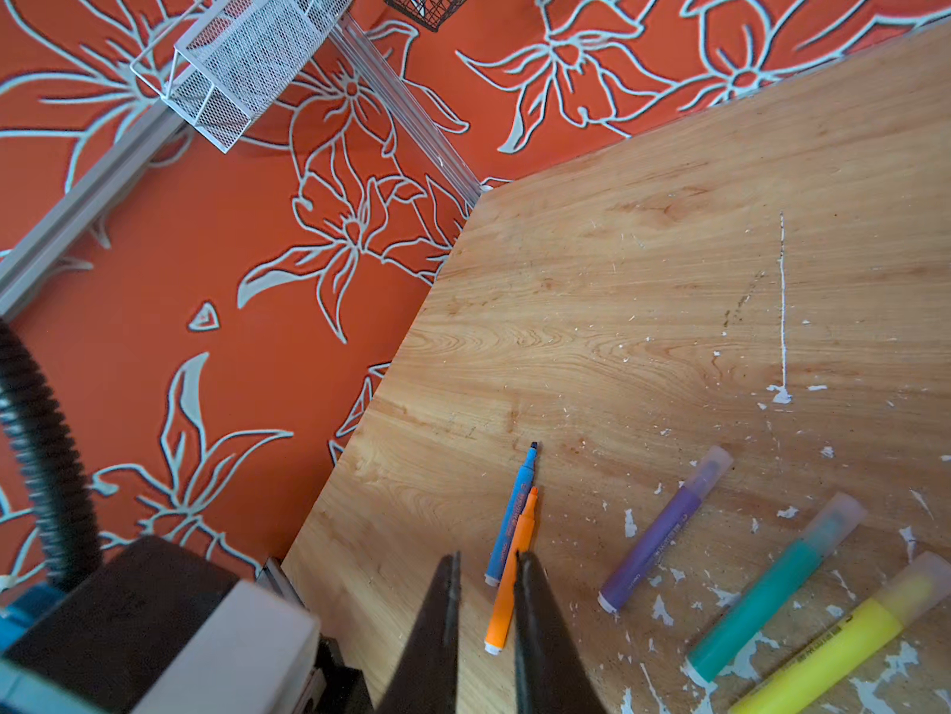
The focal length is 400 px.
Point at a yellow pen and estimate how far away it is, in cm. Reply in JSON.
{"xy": [928, 578], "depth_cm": 19.3}
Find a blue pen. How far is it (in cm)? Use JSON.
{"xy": [523, 482], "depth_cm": 37.6}
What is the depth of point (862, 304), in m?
0.283
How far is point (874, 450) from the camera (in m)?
0.240
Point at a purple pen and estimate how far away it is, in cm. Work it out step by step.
Position in the image: (615, 593)
Endpoints: (603, 608), (724, 451)
Span in the image = sqrt((724 - 603)^2 + (608 - 451)^2) = 198 px
Actual span ≈ 13.2 cm
Depth = focal length * actual span / span in the image = 400 * 13.2 / 198 = 26.7 cm
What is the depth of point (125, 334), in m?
0.503
